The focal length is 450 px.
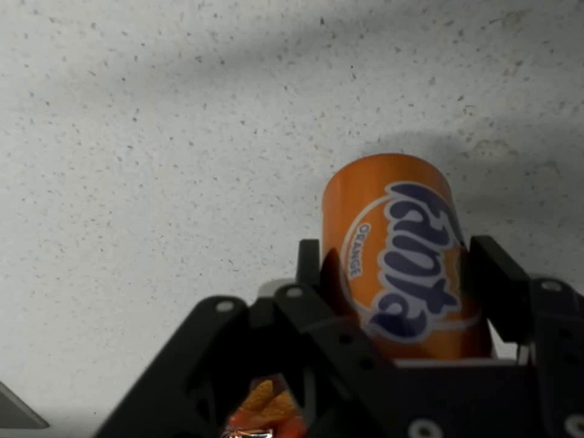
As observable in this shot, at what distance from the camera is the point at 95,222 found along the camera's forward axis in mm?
309

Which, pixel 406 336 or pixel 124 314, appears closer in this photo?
pixel 406 336

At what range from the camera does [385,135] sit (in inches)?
8.79

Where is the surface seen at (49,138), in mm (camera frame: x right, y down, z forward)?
(-142, -47, 269)

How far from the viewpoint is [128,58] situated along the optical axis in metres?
0.225

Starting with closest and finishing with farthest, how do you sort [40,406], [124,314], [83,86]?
[83,86] → [124,314] → [40,406]

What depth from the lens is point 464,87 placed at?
20.0cm

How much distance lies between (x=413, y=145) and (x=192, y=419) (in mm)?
177

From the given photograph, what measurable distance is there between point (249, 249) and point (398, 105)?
0.137 m

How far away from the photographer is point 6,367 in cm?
48.2

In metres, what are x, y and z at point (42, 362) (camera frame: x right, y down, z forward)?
(-0.248, 0.143, 0.458)

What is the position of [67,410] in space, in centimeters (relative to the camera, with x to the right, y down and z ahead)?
(-25.6, 22.0, 52.4)

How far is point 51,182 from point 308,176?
168mm

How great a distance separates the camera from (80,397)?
49.3 centimetres

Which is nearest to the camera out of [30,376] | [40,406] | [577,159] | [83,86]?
[577,159]

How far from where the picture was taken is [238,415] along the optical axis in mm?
335

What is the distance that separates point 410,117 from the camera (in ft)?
0.702

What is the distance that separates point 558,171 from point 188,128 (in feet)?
0.630

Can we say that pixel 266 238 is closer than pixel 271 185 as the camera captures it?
No

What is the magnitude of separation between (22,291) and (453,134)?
360 millimetres

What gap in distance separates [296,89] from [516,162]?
0.115 meters

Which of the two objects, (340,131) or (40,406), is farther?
(40,406)

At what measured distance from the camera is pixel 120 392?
0.467 metres
